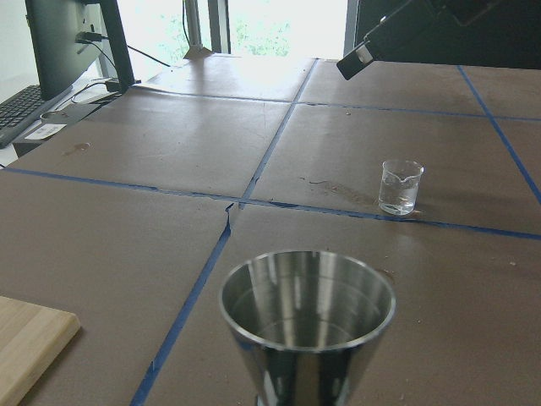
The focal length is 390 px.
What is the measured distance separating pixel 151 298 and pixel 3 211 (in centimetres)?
28.5

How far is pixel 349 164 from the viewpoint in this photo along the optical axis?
62.7 centimetres

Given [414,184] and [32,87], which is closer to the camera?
[414,184]

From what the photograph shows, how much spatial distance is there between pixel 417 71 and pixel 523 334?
877 mm

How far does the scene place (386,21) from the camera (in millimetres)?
378

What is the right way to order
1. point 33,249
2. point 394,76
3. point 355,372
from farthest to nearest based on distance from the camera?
point 394,76, point 33,249, point 355,372

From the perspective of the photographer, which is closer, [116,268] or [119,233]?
[116,268]

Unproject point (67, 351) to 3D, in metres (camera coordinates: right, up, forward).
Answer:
(-0.178, -0.128, 0.342)

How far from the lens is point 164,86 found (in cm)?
96.2

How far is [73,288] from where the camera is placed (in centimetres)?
40.6

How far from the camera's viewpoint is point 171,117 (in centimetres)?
79.7

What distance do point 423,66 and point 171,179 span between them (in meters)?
0.855

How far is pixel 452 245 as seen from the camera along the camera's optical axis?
0.458 meters

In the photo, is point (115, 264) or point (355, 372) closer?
point (355, 372)

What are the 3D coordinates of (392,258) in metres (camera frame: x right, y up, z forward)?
(0.136, -0.060, 0.441)

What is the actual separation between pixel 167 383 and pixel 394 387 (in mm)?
182

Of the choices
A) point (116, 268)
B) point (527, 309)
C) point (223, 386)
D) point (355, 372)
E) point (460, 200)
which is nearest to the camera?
point (355, 372)

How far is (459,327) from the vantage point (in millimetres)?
361

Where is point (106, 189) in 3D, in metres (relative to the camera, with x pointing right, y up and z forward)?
(-0.236, 0.022, 0.566)

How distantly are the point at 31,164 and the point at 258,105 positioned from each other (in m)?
0.448

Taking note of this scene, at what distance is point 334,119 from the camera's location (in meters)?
0.783

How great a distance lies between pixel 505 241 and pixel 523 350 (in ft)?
0.523

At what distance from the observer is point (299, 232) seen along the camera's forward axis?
0.482 metres
